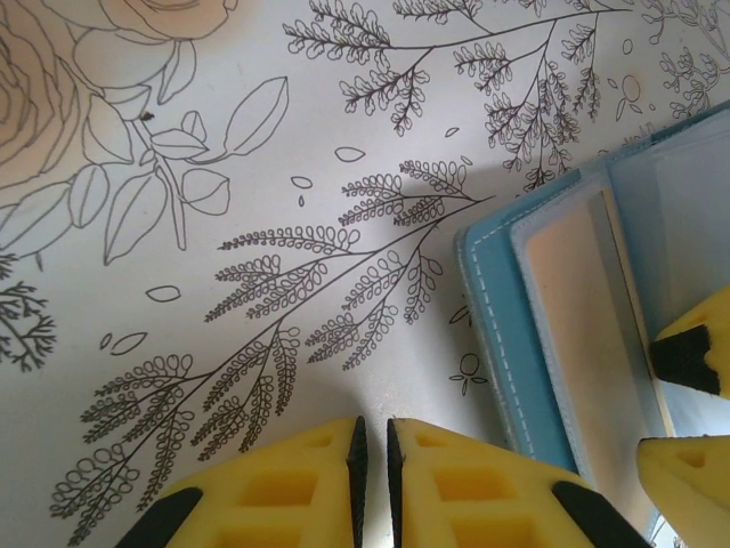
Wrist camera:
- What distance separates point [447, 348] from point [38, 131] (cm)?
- about 9.1 cm
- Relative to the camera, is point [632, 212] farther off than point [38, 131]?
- yes
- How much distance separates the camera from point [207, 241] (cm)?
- about 8.4 cm
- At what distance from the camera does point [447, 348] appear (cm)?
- about 10.7 cm
